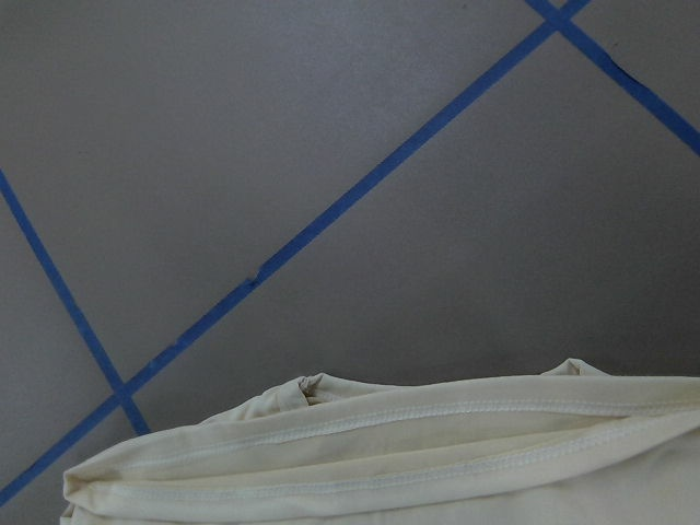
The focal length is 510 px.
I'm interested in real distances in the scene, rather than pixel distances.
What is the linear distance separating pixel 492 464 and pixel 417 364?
2.77 inches

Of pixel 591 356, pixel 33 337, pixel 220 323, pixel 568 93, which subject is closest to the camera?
pixel 591 356

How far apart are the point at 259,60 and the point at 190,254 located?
0.507 ft

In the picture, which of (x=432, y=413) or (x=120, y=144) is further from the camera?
(x=120, y=144)

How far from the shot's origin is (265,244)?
13.88 inches

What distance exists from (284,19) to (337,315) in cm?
22.8

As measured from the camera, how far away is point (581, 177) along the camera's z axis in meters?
0.307

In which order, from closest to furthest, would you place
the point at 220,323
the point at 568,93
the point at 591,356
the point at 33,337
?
the point at 591,356 < the point at 568,93 < the point at 220,323 < the point at 33,337

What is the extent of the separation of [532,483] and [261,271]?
0.698 ft

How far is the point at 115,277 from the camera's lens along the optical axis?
382 millimetres

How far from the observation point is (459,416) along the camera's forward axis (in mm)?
302

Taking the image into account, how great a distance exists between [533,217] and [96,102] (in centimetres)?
35.6

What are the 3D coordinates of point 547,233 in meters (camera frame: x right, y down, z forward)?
(0.119, -0.017, 0.308)

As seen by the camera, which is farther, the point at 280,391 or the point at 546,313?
the point at 280,391

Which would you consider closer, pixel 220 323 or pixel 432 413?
pixel 432 413

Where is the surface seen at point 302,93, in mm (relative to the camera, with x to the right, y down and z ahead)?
(-36, -121, 367)

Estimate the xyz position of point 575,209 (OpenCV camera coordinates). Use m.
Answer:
(0.136, -0.031, 0.305)

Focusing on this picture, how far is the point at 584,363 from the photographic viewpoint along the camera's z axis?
287 mm

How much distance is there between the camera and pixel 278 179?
1.176 ft

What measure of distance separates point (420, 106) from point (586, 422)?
0.725 ft

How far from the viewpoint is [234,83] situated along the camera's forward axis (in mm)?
383

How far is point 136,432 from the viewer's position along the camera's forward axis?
35.9 centimetres

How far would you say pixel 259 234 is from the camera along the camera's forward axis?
1.164ft
